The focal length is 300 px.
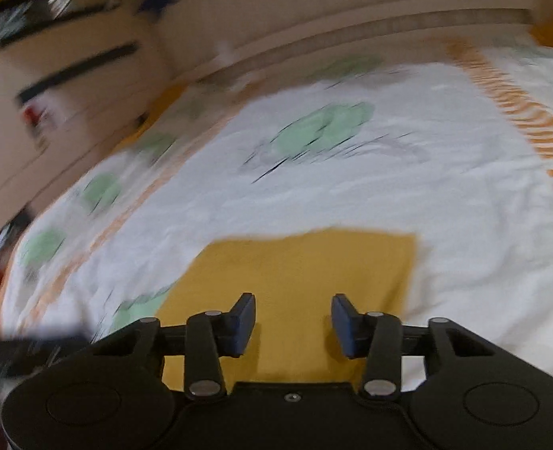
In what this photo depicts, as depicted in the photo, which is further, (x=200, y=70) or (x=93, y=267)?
(x=200, y=70)

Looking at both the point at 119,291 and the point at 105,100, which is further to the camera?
the point at 105,100

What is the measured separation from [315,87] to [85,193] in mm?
795

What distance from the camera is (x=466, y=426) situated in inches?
1.46

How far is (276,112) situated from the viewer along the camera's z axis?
33.08 inches

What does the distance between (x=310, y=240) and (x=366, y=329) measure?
0.603ft

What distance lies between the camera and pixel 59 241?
0.63m

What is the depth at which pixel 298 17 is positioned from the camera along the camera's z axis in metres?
1.09

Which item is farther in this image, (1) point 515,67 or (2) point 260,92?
(2) point 260,92

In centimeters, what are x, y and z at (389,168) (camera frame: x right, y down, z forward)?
(15.1, -7.7, 37.4)

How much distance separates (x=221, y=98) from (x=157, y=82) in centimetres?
48.0

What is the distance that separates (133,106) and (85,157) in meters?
0.38

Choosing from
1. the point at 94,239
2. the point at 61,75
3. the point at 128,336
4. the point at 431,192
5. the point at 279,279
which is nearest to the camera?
the point at 128,336

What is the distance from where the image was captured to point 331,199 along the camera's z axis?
0.38 m

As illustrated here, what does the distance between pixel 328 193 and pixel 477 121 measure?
11.10 inches

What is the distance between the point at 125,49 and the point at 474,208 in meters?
1.59

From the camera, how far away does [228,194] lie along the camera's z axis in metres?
0.52

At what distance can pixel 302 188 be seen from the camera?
0.43 m

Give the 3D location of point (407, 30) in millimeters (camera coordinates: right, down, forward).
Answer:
(527, -809, 949)

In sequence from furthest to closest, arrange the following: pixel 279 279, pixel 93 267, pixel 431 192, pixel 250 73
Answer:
pixel 250 73, pixel 93 267, pixel 431 192, pixel 279 279

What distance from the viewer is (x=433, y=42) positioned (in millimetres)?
851

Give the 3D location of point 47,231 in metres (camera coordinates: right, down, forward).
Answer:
(-0.633, 0.015, 0.640)

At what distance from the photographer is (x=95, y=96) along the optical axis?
1.06m
